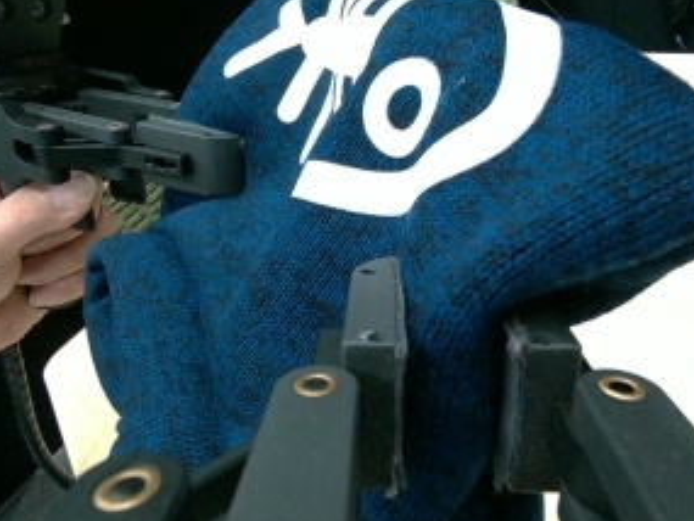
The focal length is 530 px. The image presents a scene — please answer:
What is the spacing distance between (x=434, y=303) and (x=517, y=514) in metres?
0.046

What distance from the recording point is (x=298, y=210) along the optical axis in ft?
0.491

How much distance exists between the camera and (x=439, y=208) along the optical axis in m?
0.097

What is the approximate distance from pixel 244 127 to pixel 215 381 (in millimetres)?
94

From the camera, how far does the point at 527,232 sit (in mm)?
78

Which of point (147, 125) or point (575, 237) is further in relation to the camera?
point (147, 125)

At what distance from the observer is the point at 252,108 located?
0.193 meters

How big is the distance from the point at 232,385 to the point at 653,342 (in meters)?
0.247

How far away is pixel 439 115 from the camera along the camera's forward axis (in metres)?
0.111

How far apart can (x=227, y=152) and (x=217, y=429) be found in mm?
98

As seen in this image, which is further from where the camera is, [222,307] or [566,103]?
[222,307]

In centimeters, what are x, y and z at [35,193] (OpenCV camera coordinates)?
(-11.8, -2.6, 21.0)

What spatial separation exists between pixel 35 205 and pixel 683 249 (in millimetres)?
218

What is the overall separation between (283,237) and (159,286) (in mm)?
53

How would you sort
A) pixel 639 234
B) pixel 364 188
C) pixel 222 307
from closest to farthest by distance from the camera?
pixel 639 234, pixel 364 188, pixel 222 307

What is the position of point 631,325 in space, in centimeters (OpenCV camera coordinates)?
(16.6, 3.8, 29.6)

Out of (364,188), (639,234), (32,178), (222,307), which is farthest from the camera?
(32,178)

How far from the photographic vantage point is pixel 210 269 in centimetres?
17.4

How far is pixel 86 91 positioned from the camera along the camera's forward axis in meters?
0.241

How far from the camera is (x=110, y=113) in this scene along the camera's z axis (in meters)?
0.237

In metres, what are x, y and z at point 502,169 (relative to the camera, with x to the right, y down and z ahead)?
(0.027, -0.015, 0.088)

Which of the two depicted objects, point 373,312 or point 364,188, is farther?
point 364,188

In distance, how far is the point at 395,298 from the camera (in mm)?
87
